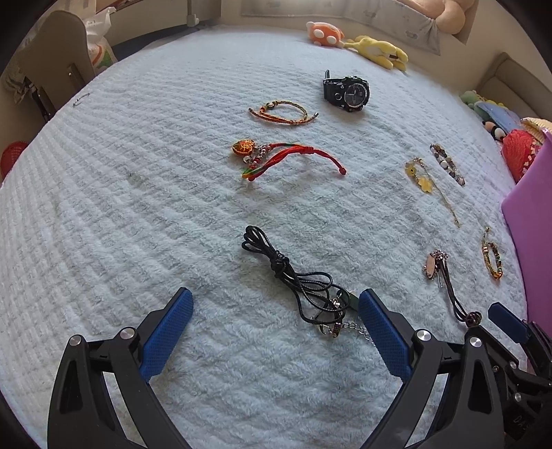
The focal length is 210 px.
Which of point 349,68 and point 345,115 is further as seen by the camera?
point 349,68

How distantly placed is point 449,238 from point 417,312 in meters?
0.092

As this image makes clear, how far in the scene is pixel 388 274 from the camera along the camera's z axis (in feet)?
0.434

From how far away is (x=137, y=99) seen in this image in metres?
0.226

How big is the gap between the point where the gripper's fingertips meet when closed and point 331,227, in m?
0.056

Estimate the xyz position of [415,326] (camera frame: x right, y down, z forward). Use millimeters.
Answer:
(98, 67, 115)

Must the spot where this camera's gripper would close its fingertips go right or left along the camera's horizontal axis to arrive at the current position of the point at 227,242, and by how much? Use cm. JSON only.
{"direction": "left", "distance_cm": 3.0}

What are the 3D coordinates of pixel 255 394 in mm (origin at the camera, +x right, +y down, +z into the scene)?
(-12, 89, 89)

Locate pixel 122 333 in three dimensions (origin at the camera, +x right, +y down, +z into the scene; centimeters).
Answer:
(-6.3, 4.2, 6.2)

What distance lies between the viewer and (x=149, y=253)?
0.122 metres

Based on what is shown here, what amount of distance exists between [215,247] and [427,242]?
172 millimetres

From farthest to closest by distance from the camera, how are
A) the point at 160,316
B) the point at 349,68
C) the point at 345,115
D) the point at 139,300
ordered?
the point at 349,68 > the point at 345,115 > the point at 139,300 > the point at 160,316

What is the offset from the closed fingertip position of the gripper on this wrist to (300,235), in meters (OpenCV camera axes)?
(0.016, -0.032, 0.009)

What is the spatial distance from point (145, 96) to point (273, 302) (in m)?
0.336

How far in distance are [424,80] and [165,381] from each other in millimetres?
1140

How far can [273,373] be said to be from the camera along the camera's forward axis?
97 mm

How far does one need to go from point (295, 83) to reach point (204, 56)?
261 millimetres

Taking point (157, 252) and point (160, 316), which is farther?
point (157, 252)

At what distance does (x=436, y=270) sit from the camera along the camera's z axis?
137mm

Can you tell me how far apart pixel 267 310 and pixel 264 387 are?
4.5 centimetres

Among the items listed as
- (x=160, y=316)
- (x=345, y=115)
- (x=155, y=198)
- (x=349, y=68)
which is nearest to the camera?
(x=160, y=316)

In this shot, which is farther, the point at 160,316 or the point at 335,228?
the point at 335,228

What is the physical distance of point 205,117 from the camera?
20.1cm

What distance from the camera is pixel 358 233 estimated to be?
14.6cm

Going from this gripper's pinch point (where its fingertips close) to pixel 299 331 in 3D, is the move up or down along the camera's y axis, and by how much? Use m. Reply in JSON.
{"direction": "down", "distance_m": 0.022}

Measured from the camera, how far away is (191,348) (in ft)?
0.321

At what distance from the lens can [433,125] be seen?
0.293 metres
